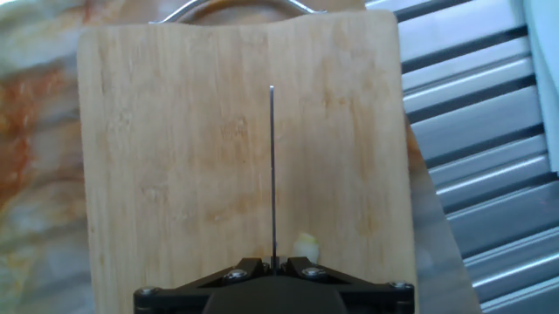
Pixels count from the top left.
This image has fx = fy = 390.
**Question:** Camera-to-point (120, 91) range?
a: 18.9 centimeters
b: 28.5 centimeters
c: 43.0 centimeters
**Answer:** b: 28.5 centimeters

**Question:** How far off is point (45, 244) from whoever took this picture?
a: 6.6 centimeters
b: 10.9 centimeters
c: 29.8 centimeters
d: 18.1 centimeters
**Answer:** c: 29.8 centimeters

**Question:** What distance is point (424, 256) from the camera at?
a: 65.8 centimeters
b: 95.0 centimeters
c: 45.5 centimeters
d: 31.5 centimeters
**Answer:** d: 31.5 centimeters

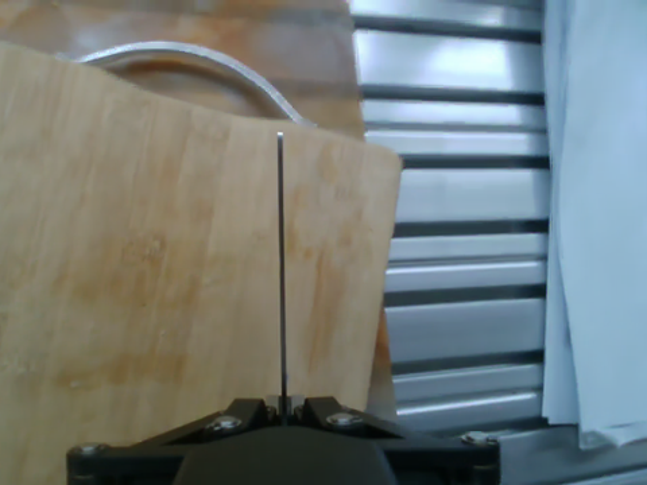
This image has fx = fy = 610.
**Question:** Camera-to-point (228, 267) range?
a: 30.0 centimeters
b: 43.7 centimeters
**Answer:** a: 30.0 centimeters

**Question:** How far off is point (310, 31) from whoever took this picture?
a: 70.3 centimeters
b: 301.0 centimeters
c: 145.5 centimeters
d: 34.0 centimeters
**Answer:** d: 34.0 centimeters

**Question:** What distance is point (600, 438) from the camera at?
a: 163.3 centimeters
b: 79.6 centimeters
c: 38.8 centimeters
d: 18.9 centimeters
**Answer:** c: 38.8 centimeters

